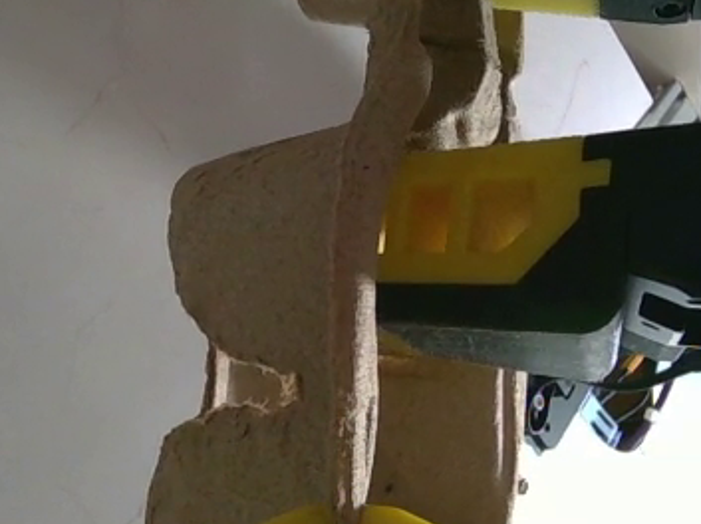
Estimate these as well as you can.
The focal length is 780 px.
What's the length of the vector from the spot at pixel (656, 62) to the spot at pixel (557, 397)?
a. 397 mm
b. 280 mm
=> a.
Please verify whether the lens is less than 220 mm from the spot at pixel (16, 435).
a. Yes
b. No
=> b.
Taking depth into account, what's the distance between the spot at pixel (16, 435) and the spot at pixel (632, 519)?
a. 111 mm
b. 58 mm
c. 410 mm
d. 214 mm
=> c.
